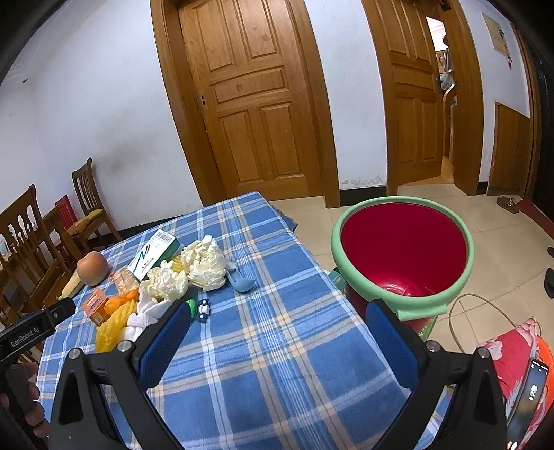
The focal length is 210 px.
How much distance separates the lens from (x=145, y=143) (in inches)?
47.22

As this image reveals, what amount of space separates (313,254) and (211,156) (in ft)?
3.424

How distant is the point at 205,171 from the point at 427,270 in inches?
55.82

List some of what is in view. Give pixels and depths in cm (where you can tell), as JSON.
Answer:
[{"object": "phone", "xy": [530, 391]}, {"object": "tissues", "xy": [204, 261], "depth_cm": 24.7}, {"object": "blue scoop", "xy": [242, 282], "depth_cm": 24.6}]

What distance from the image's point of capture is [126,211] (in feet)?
5.091

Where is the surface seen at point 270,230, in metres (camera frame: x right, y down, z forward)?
(-0.010, -0.016, 0.347)

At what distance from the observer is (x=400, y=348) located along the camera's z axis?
6.7cm

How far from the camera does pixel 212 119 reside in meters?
1.333

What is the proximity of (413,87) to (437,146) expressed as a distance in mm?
627

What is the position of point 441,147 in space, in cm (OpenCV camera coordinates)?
(155.6, -88.1, 142.4)

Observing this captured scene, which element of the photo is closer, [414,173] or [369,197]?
[369,197]

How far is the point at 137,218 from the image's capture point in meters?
1.598

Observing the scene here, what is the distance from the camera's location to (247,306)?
229mm

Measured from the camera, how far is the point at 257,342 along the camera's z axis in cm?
19.0

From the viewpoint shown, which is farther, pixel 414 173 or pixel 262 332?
pixel 414 173

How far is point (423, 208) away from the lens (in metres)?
0.339

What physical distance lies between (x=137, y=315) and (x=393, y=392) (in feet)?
0.838

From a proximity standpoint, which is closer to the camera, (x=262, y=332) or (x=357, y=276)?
(x=262, y=332)
